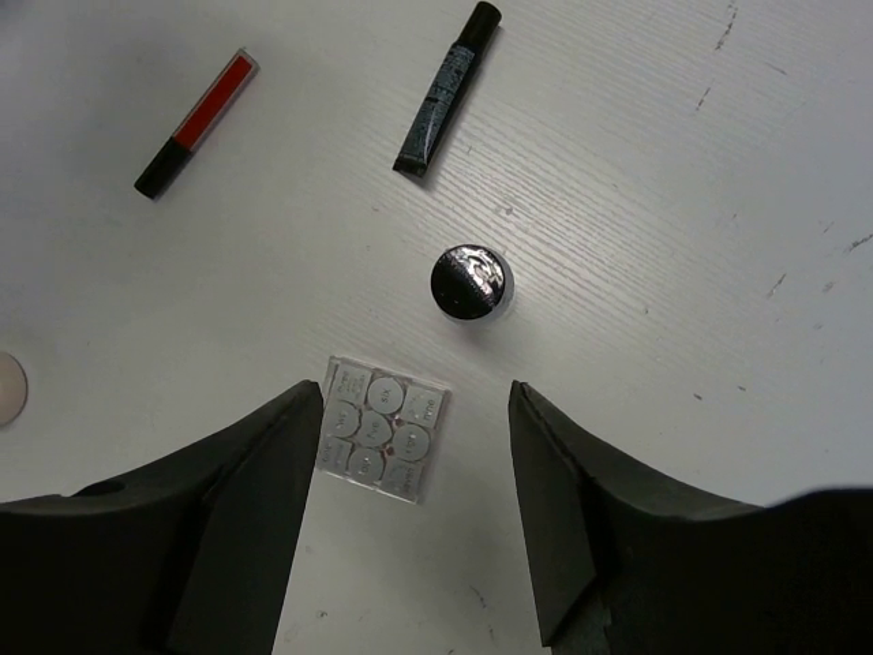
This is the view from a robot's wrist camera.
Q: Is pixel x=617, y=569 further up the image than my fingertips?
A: No.
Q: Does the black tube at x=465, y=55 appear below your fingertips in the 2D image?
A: No.
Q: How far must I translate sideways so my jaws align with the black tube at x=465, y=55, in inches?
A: 0.8 inches right.
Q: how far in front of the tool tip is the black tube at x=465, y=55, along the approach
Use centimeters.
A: 21.0 centimeters.
